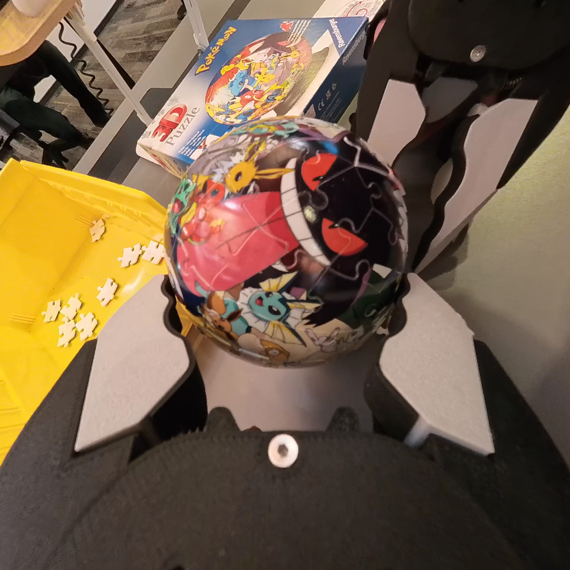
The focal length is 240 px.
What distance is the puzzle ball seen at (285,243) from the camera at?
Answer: The camera is separated from the puzzle ball seen at (285,243) by 7.7 cm.
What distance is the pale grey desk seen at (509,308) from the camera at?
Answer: The camera is separated from the pale grey desk seen at (509,308) by 15.0 cm.
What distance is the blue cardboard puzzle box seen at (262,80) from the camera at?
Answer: The camera is separated from the blue cardboard puzzle box seen at (262,80) by 23.7 cm.
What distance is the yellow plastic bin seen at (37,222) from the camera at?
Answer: The camera is separated from the yellow plastic bin seen at (37,222) by 30.8 cm.
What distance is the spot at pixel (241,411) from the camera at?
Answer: The camera is separated from the spot at pixel (241,411) by 19.1 cm.
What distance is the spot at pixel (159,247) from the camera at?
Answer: The camera is separated from the spot at pixel (159,247) by 28.1 cm.
